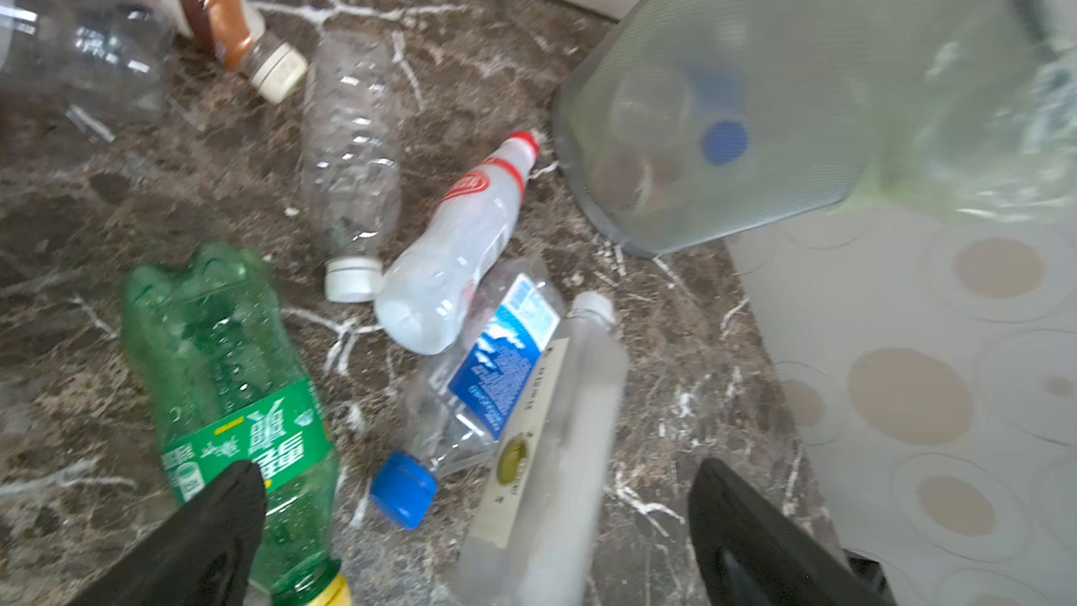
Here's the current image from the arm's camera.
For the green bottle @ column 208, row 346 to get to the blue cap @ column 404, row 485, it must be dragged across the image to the right.
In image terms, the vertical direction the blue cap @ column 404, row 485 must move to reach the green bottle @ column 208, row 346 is up.
